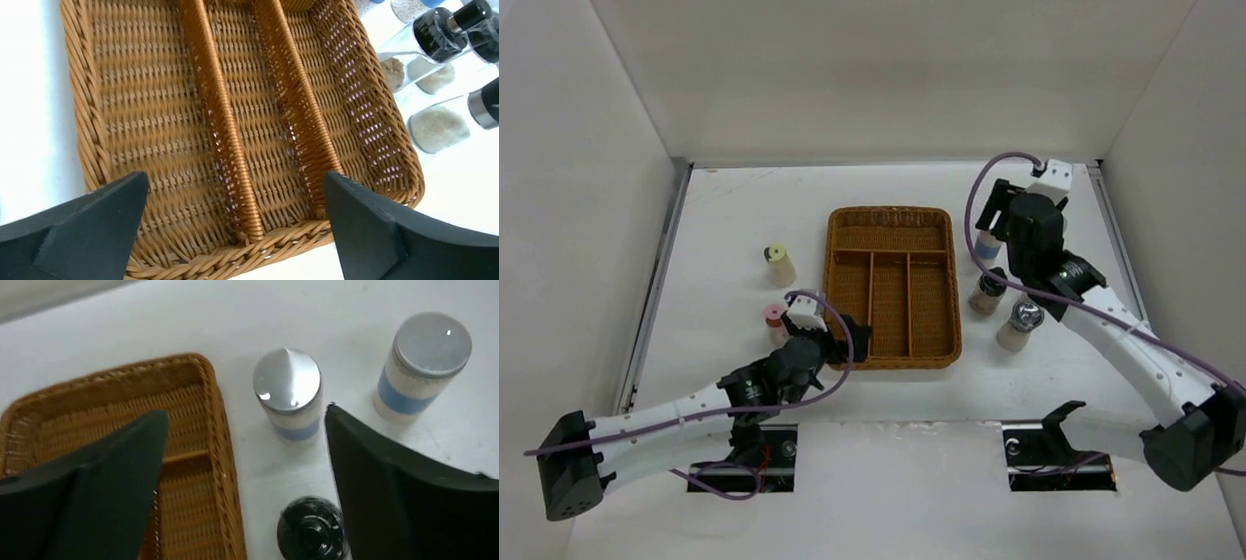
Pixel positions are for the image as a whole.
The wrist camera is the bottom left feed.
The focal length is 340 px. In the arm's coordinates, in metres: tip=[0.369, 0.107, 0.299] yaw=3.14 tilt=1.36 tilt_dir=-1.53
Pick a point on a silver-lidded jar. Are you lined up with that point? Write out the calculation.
Silver-lidded jar: pixel (286, 381)
Where the gripper would land, going straight down: (305, 497)
Offset right in the picture: about 0.005 m (measured in the arm's xy plane; from this camera angle, the point appears left of the landing spot)
Offset up in the picture: about 0.072 m
Picture right, in the arm's axes = (cos(yaw), sin(yaw)) = (cos(3.14), sin(3.14)) = (-1.000, 0.002)
Picture up, in the arm's axes = (-sin(yaw), cos(yaw)) = (-0.002, -1.000)
Move = offset right * picture right + offset up * picture up = 0.005 * (-1.000, 0.002) + 0.072 * (-0.002, -1.000) = (-0.005, -0.072) m
New position = tip + move = (0.369, 0.107) + (-0.005, -0.072) = (0.364, 0.035) m
Distance to move = sqrt((-0.005)^2 + (-0.072)^2) = 0.072 m
Lined up (within 0.02 m)? 0.072 >= 0.02, so no
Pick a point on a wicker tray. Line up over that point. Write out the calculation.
Wicker tray: pixel (216, 421)
Where the gripper would land, going straight down: (305, 497)
Offset right in the picture: about -0.086 m
Offset up in the picture: about 0.075 m
Picture right, in the arm's axes = (cos(yaw), sin(yaw)) = (cos(3.14), sin(3.14)) = (-1.000, 0.002)
Picture up, in the arm's axes = (-sin(yaw), cos(yaw)) = (-0.002, -1.000)
Move = offset right * picture right + offset up * picture up = -0.086 * (-1.000, 0.002) + 0.075 * (-0.002, -1.000) = (0.086, -0.075) m
New position = tip + move = (0.369, 0.107) + (0.086, -0.075) = (0.455, 0.032) m
Distance to move = sqrt(0.086^2 + (-0.075)^2) = 0.114 m
Lined up to begin with (within 0.02 m)? 0.114 >= 0.02, so no
